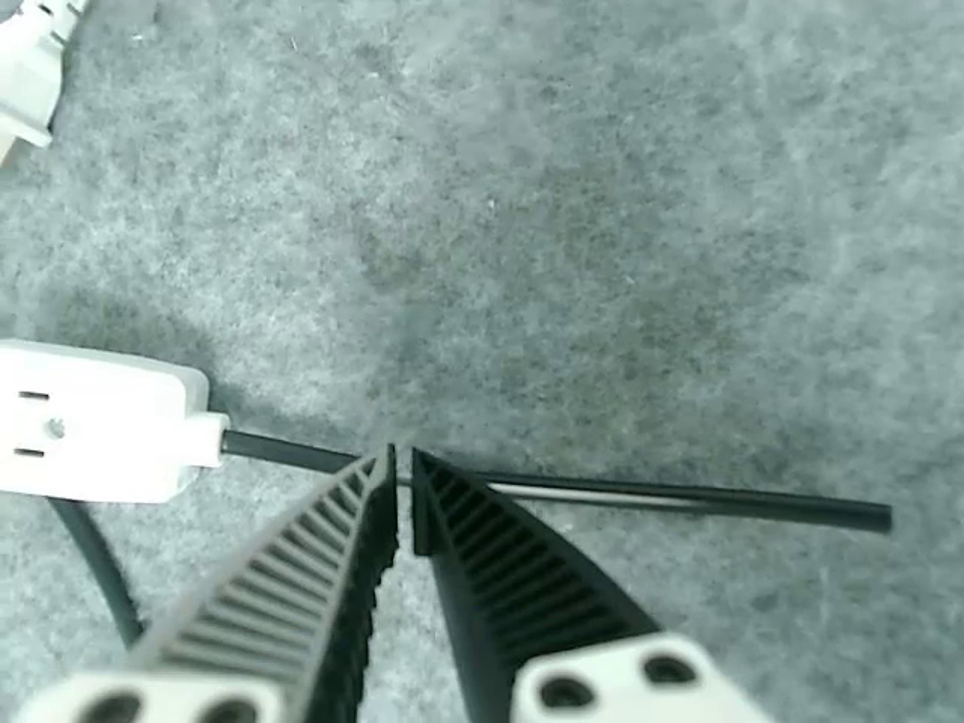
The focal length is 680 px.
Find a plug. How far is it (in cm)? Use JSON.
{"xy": [30, 77], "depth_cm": 14.8}
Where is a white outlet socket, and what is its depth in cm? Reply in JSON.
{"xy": [91, 440], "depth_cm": 14.1}
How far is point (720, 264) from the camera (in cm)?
13.3
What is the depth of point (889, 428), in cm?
12.8
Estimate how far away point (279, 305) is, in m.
0.152
